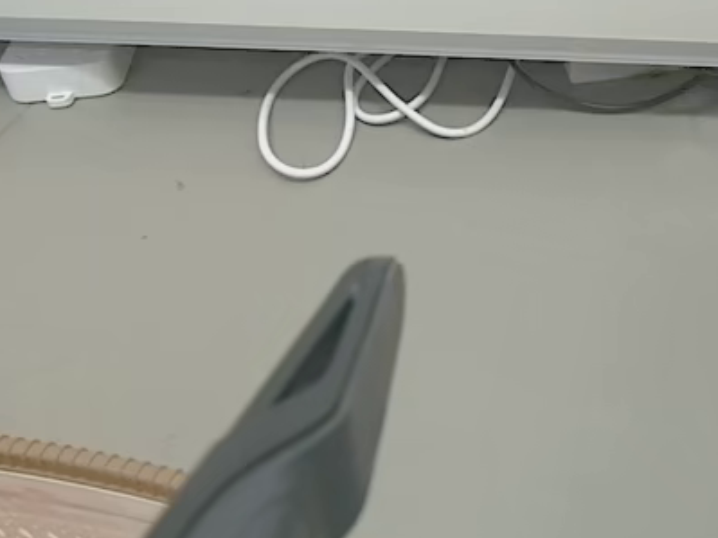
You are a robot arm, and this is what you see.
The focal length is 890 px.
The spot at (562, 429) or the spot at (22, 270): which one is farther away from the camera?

The spot at (22, 270)

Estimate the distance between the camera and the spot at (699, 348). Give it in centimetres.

Around 50.9 cm

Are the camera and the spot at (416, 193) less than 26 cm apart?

No

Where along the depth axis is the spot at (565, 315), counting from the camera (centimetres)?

Around 54.9 cm

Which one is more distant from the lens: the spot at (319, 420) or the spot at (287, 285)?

The spot at (287, 285)

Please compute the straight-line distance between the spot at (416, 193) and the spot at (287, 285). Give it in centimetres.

Around 11.6 cm

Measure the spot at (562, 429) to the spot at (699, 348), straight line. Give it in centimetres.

Around 10.1 cm

